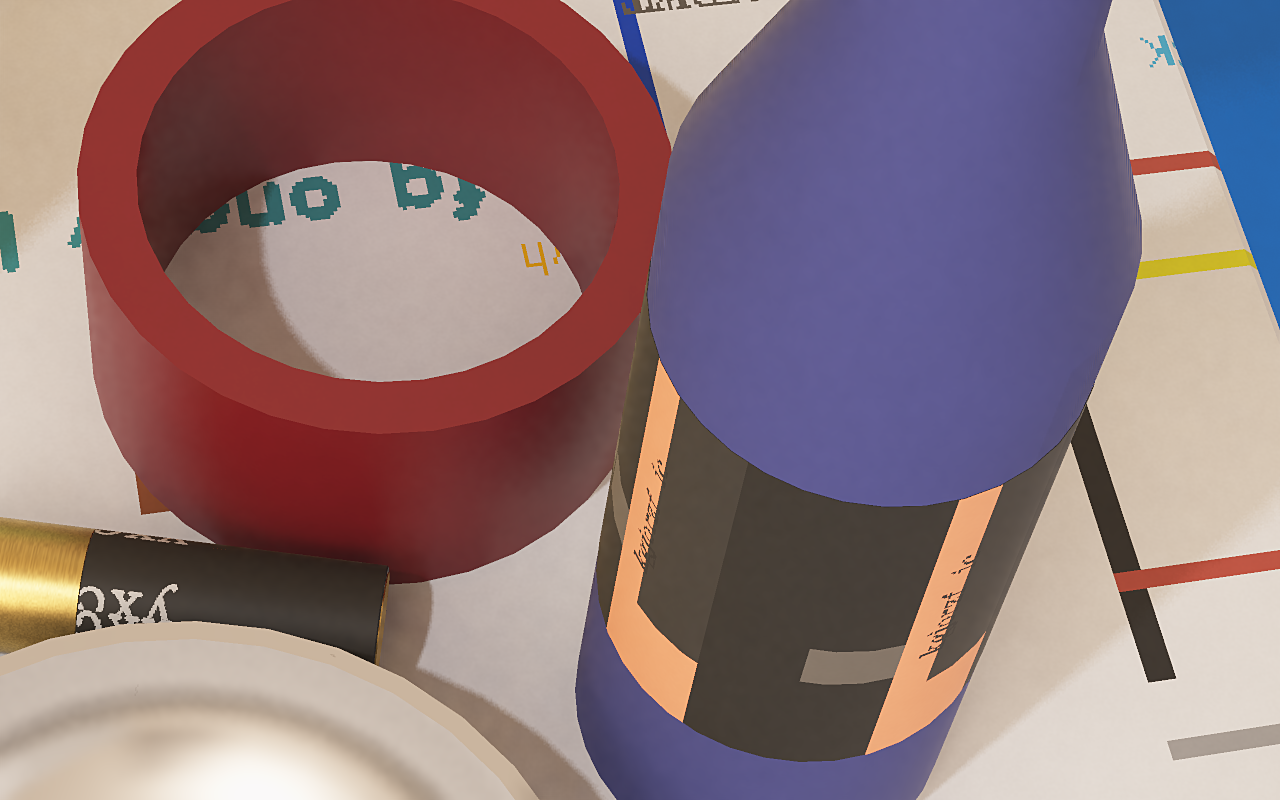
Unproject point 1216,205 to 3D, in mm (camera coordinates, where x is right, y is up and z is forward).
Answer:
(104, 35, 572)

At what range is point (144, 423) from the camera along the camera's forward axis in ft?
1.64

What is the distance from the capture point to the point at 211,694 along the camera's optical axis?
477 millimetres

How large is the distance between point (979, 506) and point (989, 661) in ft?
0.39

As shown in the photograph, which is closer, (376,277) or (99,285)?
(99,285)

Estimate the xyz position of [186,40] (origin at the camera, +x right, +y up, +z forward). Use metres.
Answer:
(-0.073, 0.058, 0.508)

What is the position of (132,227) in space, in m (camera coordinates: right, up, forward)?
(-0.078, 0.027, 0.488)

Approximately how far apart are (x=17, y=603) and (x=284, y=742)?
0.154ft

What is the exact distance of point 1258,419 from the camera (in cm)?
54.8

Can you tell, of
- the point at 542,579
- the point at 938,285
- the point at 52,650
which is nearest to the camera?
the point at 938,285

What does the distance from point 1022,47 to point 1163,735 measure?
200 millimetres

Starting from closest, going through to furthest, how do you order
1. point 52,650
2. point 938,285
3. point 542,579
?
point 938,285
point 52,650
point 542,579

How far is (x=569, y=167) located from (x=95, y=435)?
0.09 metres

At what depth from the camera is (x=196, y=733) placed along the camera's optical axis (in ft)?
1.57

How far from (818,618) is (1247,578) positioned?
13.3 centimetres

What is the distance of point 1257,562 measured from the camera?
0.53 metres

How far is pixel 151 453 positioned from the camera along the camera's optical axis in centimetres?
50.7

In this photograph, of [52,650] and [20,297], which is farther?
[20,297]

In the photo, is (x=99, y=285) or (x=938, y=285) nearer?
(x=938, y=285)

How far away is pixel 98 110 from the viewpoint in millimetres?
499

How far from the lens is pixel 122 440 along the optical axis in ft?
1.70

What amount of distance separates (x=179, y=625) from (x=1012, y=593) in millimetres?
142

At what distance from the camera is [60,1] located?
0.57 meters
